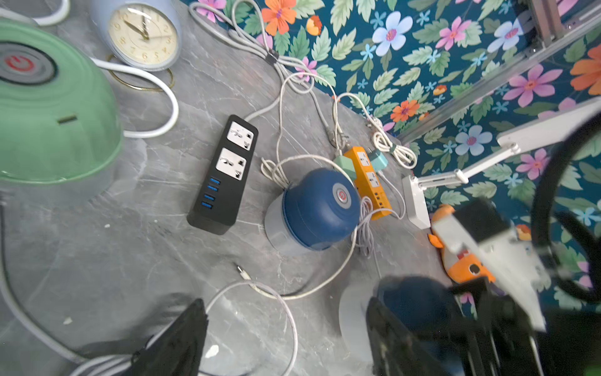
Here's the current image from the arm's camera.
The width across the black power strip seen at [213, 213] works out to 0.046 m.
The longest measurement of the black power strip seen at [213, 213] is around 0.157 m.
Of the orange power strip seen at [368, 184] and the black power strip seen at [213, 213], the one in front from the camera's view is the black power strip.
